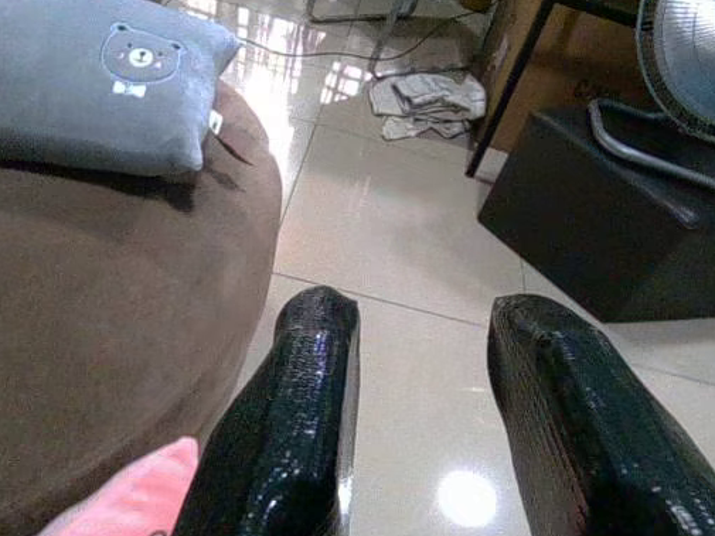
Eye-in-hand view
Of the two, point (469, 296) and point (79, 473), the farther is point (469, 296).
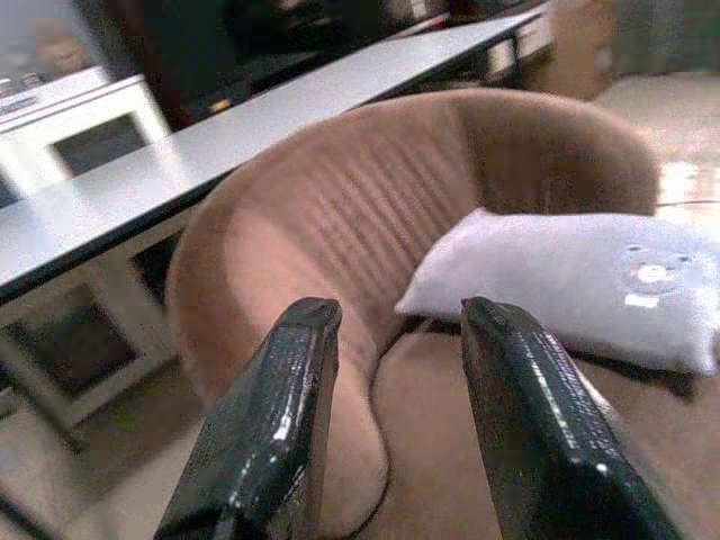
Of the two, point (569, 336) and point (473, 339), the farther is point (569, 336).
